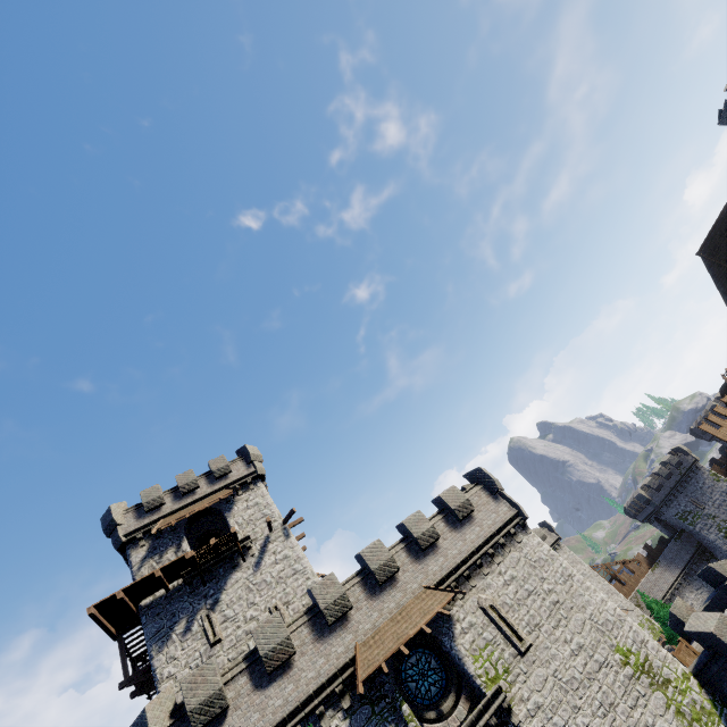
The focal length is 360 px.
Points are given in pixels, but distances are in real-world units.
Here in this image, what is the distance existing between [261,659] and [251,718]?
1.81m

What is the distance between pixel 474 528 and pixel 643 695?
9.16 m

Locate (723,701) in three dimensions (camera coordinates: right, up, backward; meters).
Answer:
(15.59, -14.65, -15.76)

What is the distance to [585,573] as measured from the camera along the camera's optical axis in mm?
51062

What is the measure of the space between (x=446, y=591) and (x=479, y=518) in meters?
5.16

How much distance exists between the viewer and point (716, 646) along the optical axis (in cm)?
1619

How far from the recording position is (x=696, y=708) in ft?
50.6

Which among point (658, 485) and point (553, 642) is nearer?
point (553, 642)

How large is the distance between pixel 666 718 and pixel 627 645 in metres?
2.49

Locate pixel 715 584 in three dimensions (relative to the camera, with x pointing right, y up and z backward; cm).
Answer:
(2078, -1306, -2148)

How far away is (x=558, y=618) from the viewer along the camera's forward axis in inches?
706

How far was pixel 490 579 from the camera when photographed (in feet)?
63.2

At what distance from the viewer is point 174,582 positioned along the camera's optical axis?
23484mm

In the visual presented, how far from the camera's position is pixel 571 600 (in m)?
18.6

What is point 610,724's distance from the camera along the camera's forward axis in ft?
48.9

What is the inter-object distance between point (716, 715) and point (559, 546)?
4293cm

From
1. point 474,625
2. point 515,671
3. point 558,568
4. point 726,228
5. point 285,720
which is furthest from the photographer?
point 726,228

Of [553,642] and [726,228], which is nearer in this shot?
[553,642]

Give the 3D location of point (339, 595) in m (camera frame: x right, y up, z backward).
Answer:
(-1.18, -11.18, -17.50)

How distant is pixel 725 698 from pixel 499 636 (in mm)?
9518

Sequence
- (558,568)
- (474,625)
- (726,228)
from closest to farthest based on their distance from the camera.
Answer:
(474,625)
(558,568)
(726,228)

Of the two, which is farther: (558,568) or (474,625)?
(558,568)

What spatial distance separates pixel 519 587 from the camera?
19.0 m
